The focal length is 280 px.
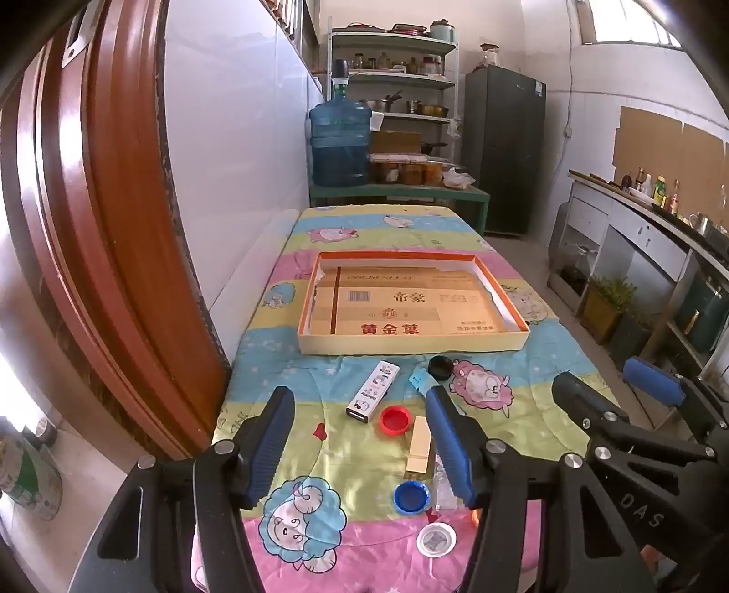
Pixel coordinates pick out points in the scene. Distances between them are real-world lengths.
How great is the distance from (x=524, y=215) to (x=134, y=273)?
2.610 m

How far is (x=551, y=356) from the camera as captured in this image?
1.076 ft

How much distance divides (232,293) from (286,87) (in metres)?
0.633

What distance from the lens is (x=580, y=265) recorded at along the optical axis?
1.261m

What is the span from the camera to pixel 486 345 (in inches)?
13.03

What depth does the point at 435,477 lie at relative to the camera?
20.2cm

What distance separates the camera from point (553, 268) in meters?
1.435

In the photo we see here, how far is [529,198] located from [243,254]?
243.2cm

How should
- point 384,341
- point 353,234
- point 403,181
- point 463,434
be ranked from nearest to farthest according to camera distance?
point 463,434
point 384,341
point 353,234
point 403,181

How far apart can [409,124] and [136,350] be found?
8.185 ft

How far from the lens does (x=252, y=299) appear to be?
1.369 ft

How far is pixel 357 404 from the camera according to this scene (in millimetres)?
271

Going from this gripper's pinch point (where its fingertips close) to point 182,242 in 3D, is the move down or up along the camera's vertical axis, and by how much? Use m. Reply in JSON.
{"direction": "up", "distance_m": 0.107}

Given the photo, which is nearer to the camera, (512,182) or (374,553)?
(374,553)

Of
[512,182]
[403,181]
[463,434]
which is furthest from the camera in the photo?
[512,182]

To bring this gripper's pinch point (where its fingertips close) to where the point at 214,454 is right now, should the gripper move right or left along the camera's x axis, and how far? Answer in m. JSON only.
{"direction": "left", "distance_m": 0.044}

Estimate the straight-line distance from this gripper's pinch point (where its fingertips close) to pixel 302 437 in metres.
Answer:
0.153

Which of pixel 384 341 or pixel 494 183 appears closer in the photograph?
pixel 384 341

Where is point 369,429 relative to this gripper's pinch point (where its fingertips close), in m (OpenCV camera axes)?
(0.009, 0.073, 0.129)

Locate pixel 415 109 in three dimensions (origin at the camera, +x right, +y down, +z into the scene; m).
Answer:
(0.443, -1.694, 1.781)

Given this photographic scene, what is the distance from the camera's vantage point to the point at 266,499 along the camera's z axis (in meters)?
0.195

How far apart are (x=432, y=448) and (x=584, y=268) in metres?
1.653

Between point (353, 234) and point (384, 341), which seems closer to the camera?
point (384, 341)

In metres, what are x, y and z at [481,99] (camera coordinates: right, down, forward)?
(0.911, -1.645, 1.477)

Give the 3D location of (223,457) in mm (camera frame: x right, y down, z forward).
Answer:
(-40, 41, 68)

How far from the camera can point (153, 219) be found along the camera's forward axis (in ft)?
0.576

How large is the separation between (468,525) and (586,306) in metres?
1.489
